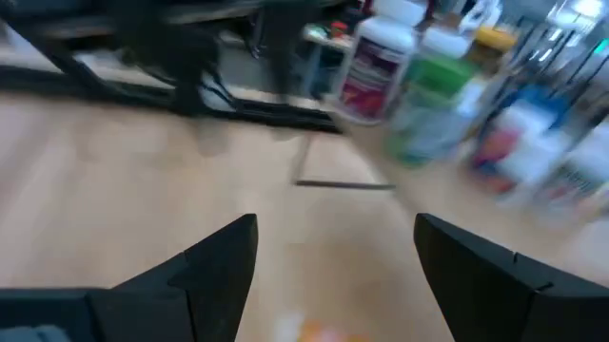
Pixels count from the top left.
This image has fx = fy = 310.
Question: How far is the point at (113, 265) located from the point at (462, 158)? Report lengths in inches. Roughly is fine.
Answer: It comes to 15 in.

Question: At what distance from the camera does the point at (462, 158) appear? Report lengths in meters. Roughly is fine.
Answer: Roughly 0.34 m.

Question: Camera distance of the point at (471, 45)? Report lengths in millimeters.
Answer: Close to 350 mm.

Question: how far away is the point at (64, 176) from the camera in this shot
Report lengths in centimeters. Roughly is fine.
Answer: Maybe 35 cm.

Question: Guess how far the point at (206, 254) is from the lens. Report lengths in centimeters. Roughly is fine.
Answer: Around 7 cm.

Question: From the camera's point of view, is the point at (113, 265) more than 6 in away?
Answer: yes

